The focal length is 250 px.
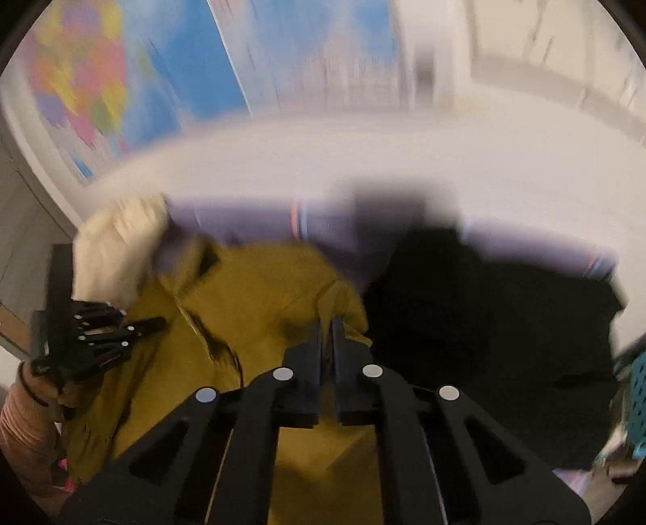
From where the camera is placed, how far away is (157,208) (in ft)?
1.199

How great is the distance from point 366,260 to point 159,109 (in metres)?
0.352

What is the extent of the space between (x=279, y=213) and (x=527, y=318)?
31.1 centimetres

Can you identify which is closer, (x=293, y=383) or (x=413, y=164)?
(x=293, y=383)

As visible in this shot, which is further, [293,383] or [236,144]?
[236,144]

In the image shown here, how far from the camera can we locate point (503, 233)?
0.704 ft

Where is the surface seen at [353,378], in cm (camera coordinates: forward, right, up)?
(8.0, 1.0, -4.2)

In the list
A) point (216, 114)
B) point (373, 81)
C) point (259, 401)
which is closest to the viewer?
point (259, 401)

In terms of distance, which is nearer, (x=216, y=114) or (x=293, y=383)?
(x=293, y=383)

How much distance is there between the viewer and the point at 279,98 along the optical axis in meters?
0.208

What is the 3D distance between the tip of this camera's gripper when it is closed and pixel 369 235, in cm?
17.0

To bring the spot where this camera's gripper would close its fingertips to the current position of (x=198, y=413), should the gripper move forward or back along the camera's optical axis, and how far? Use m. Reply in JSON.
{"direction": "back", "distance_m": 0.072}

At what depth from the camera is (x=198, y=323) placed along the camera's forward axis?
205 mm

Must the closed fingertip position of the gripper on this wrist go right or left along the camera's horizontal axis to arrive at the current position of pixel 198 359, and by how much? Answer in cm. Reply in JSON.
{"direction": "left", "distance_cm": 12.8}

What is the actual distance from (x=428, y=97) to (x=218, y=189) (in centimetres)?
30.1

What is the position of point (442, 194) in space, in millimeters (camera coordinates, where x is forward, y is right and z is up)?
(226, 122, 68)

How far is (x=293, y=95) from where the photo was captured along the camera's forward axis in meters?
0.202

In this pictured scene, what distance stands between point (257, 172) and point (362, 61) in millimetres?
188

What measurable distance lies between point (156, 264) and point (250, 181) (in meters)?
0.229

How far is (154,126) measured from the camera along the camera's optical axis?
26.7cm

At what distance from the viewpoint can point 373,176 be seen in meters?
0.245

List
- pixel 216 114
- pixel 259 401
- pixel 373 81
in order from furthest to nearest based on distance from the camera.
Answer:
pixel 216 114 → pixel 373 81 → pixel 259 401

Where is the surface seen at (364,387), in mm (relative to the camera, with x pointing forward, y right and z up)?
(75, 14, -43)

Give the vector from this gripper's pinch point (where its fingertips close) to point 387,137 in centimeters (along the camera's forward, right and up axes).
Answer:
(8.2, 6.0, 15.5)

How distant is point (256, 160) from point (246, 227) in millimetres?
113

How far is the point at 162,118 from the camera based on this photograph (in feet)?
0.828

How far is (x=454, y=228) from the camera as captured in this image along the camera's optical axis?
8.60 inches
